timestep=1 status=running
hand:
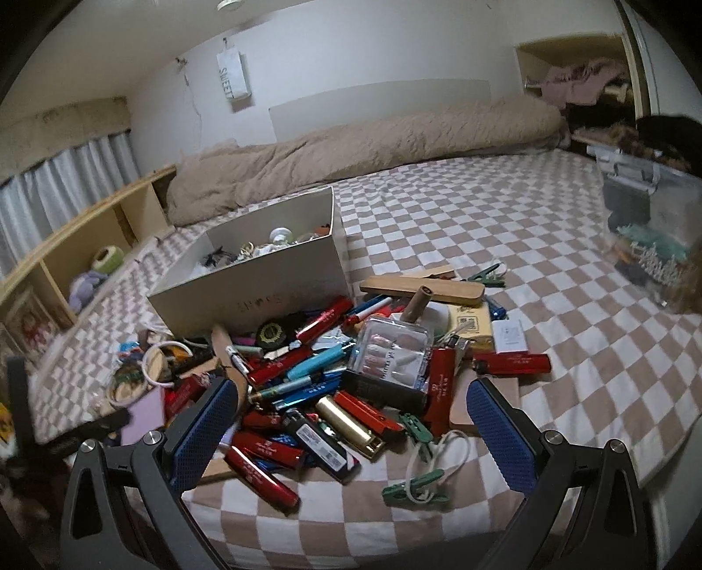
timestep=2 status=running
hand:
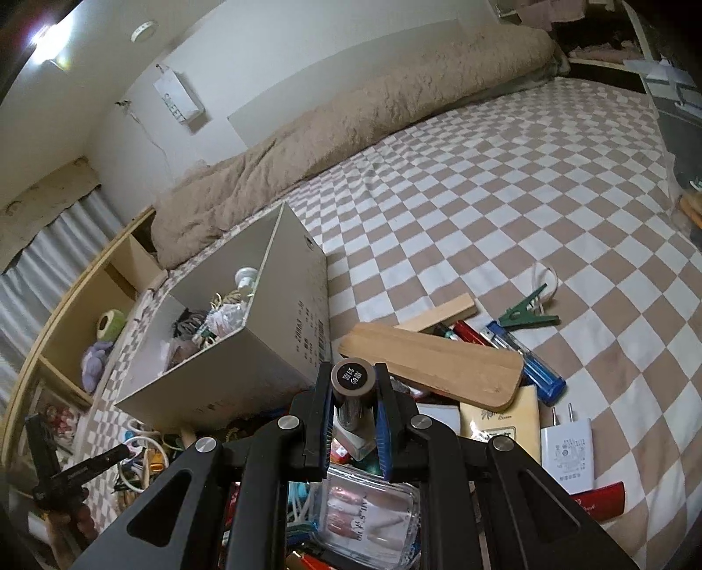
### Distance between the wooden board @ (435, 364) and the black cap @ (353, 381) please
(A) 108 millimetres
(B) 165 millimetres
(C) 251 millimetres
(A)

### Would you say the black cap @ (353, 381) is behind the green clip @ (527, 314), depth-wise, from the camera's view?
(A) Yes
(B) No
(B)

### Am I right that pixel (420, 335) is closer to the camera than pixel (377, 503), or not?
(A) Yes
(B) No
(B)

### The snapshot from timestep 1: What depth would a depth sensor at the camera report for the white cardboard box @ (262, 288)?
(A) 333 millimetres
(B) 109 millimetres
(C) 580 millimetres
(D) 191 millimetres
(A)

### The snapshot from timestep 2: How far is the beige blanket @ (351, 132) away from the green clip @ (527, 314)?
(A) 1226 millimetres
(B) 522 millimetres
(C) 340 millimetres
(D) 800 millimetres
(D)

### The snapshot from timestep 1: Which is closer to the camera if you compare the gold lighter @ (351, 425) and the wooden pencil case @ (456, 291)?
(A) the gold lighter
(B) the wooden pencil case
(A)

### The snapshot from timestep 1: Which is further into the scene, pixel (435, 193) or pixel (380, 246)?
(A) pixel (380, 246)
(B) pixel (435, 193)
(B)

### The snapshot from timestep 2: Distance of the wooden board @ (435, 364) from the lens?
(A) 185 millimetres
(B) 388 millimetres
(A)

